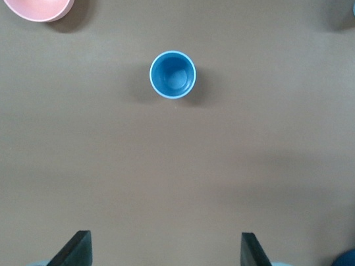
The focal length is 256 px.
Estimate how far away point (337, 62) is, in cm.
52.3
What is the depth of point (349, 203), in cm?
59.4
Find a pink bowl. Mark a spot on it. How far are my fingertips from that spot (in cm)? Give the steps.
Where the fingertips would meet: pixel (168, 238), depth ≈ 16.4 cm
Pink bowl: pixel (37, 0), depth ≈ 48.9 cm
Forward = object depth − fingertip depth = 48.9 − 16.4 = 32.5 cm
Right of the fingertips ≈ -27.5 cm
Down from the fingertips ≈ -34.2 cm
Straight-line distance = √(forward² + right² + down²) = √(32.5² + (-27.5)² + (-34.2)²) = 54.6 cm
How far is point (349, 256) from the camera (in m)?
0.605
